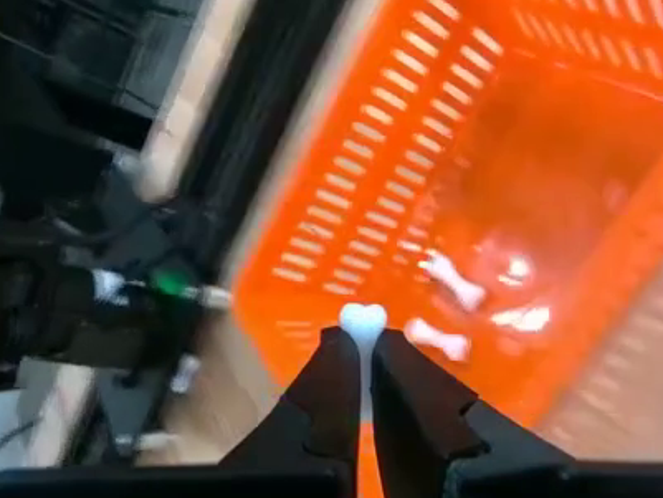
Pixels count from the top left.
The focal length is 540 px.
distance camera the spot at pixel [419, 98]
(in mm) A rough figure will do. Answer in JSON.
Answer:
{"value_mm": 199}
Find the depth of the spot at pixel [109, 30]. (in mm) A rough figure will do. Answer in JSON.
Answer:
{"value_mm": 2858}
Could you estimate how far the spot at pixel [381, 321] is from the camera? (in mm) A rough figure will do. Answer in JSON.
Answer:
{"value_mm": 106}
Less than 1000 millimeters from the camera: is that where the spot at pixel [134, 43] is? Answer in JSON.
Answer:
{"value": false}
Quick one: depth of the spot at pixel [219, 151]? (in mm) A rough figure will do. Answer in JSON.
Answer:
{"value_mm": 341}
